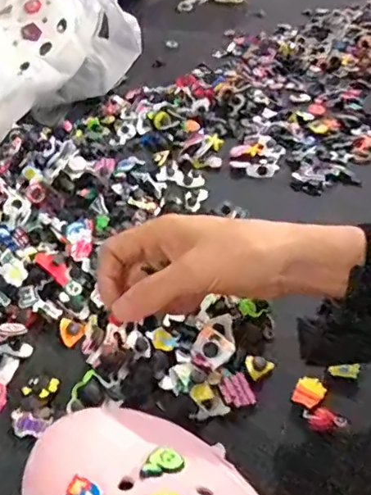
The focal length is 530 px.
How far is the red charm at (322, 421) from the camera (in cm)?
37.2
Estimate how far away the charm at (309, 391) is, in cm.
39.3
